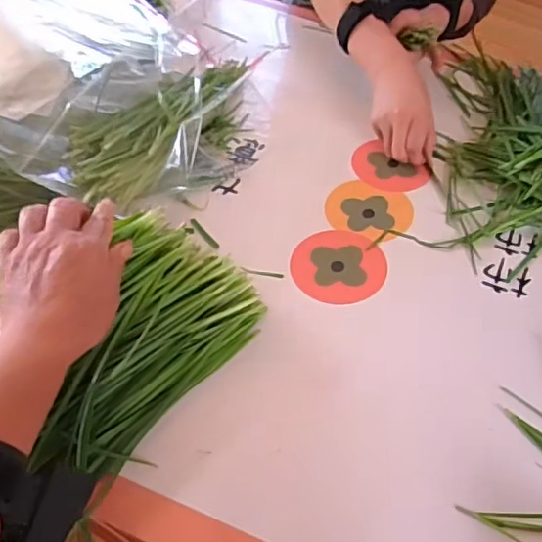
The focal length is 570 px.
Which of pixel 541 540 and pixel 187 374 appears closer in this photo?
pixel 541 540

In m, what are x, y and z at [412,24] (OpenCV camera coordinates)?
(0.185, -0.313, 0.767)

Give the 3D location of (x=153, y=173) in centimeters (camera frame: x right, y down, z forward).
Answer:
(-11.3, -9.2, 59.0)

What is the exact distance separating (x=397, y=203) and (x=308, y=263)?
135 mm

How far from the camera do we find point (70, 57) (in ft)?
2.021

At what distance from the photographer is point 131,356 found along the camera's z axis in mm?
450

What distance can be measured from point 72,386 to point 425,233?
37.2 cm

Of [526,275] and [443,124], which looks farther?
[443,124]

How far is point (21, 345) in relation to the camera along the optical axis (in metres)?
0.362

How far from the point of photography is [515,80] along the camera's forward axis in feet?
2.560

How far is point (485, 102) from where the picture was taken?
29.70 inches

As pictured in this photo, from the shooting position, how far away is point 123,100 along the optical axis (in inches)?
26.19

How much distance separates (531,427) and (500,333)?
0.094 m

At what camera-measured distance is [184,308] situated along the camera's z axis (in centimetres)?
47.1

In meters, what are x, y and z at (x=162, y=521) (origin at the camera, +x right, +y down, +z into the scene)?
(-0.078, 0.181, 0.399)

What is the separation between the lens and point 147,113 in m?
0.618

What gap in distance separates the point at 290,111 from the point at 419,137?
0.204 metres

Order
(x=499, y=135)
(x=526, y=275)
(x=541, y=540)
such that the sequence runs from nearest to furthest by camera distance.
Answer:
(x=541, y=540), (x=526, y=275), (x=499, y=135)

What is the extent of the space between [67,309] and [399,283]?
1.005 ft

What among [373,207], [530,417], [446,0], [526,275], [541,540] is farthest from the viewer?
[446,0]

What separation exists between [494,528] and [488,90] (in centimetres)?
59.5

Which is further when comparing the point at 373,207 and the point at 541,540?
the point at 373,207

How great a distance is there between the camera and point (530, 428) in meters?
0.448
